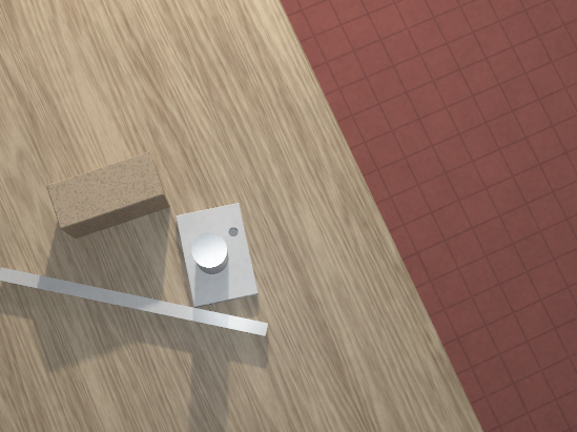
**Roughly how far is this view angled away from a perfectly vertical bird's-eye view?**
~11°.

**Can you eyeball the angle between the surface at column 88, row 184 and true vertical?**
~90°.

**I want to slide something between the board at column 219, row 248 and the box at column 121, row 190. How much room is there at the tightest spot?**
~1 cm.

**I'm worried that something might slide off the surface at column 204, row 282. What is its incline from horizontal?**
~0°.

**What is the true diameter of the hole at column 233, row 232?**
~1 cm.

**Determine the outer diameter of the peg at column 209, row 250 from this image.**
~3 cm.

